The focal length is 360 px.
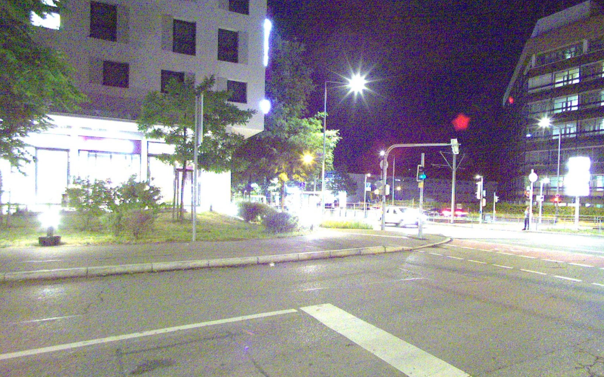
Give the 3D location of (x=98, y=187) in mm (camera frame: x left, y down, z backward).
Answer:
(6156, -31, -10949)

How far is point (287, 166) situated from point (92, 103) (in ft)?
52.9

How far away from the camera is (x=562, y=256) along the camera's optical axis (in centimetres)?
1004

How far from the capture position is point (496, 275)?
7.18m

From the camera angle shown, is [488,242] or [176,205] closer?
[488,242]

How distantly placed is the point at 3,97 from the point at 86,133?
9.23 meters

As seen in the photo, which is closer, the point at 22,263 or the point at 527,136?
the point at 22,263

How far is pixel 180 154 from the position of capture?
42.5 feet

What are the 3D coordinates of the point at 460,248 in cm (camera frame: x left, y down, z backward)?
(-505, 182, -1135)

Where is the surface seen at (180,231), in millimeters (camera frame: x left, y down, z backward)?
(3698, 1253, -10907)

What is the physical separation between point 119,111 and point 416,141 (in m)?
17.2

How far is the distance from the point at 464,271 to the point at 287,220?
6416 millimetres

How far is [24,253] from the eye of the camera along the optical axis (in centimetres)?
682

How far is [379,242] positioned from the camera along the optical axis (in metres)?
11.1

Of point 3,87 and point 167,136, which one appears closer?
point 3,87

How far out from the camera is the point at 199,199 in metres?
20.9

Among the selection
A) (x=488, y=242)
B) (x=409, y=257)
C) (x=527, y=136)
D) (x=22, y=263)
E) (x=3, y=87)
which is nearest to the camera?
(x=22, y=263)

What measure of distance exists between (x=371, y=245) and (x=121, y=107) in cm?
1564

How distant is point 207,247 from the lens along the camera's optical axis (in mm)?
8618

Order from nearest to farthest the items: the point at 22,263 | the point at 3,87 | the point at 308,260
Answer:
1. the point at 22,263
2. the point at 308,260
3. the point at 3,87

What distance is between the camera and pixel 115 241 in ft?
28.0

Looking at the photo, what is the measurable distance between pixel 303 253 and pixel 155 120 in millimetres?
11806

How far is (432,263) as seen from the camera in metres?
8.40
